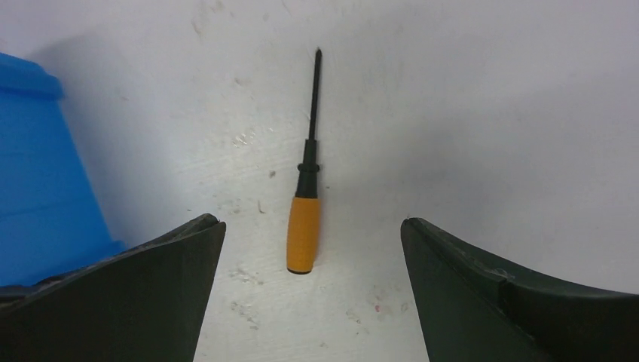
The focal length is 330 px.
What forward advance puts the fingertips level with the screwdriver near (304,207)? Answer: Close to 5.2 centimeters.
